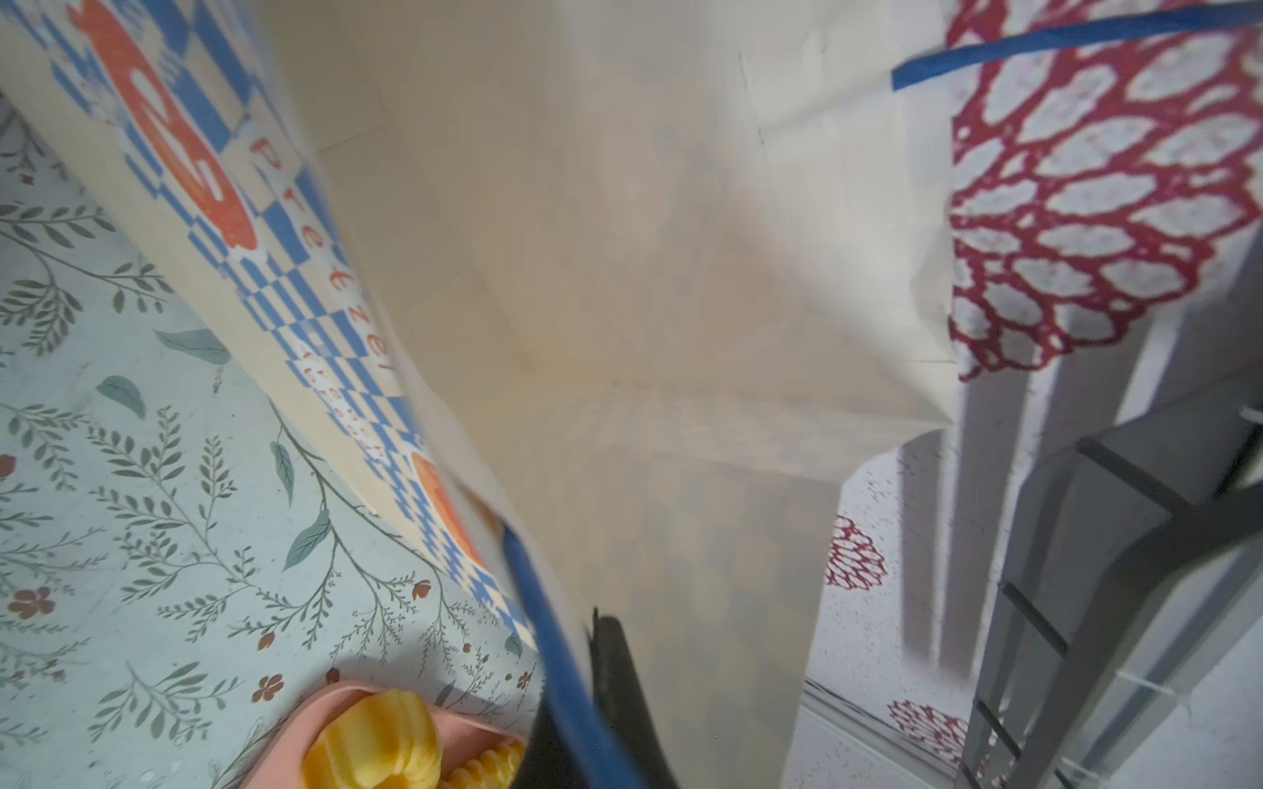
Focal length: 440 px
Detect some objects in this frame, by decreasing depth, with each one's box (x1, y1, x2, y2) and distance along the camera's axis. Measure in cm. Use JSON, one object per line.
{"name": "pink bowl", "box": [240, 680, 519, 789], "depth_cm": 39.6}
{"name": "yellow corn cob", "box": [301, 690, 442, 789], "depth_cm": 29.9}

